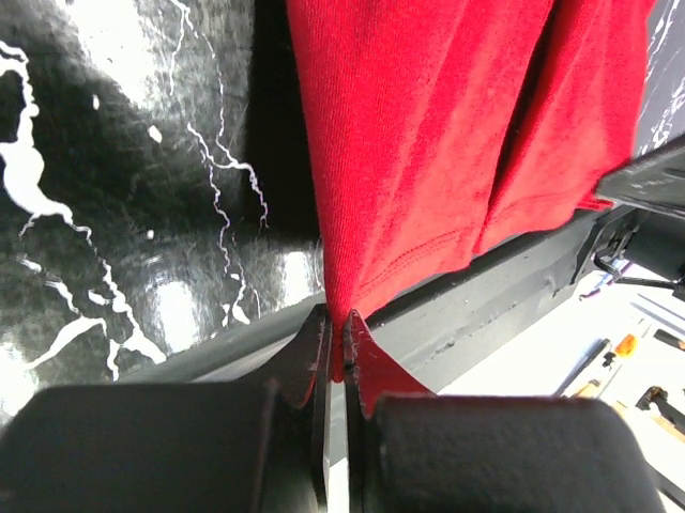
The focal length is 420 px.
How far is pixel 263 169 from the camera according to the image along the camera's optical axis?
135mm

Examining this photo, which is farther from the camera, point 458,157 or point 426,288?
point 426,288

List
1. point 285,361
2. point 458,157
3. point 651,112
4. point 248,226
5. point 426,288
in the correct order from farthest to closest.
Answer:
point 651,112 → point 426,288 → point 458,157 → point 248,226 → point 285,361

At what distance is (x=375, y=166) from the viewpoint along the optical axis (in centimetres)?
13.0

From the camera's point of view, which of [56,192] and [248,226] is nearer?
[56,192]

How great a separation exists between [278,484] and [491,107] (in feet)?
0.561

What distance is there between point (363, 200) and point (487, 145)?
83mm

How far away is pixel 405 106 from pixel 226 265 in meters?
0.080

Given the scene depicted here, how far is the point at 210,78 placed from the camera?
0.110 m

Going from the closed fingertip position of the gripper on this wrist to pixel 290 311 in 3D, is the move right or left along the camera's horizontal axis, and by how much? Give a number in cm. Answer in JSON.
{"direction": "left", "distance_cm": 2.1}

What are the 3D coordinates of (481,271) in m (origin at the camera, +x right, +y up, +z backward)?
(0.092, -0.008, -0.281)

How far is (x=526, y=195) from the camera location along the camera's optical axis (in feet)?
0.721

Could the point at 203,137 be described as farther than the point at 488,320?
No

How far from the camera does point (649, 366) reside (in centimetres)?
117.2

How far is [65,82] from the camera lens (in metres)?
0.092

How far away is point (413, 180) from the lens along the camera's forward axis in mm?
158

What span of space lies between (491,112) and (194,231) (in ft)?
0.424

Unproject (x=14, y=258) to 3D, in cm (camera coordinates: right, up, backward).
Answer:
(-8.3, 0.1, -10.3)

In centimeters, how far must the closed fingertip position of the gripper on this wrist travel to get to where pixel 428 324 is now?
13.5

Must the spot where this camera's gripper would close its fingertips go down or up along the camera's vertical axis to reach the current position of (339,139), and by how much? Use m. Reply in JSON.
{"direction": "up", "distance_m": 0.054}

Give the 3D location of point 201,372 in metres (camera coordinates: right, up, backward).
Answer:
(-0.057, -0.045, -0.166)

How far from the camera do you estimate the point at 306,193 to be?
151 mm

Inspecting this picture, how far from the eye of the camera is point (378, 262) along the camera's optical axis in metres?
0.160

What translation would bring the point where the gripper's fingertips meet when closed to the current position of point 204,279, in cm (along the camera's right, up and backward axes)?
(-4.6, 1.3, 0.6)

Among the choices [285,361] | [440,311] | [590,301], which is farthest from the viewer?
[590,301]

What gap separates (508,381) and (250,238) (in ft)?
1.418
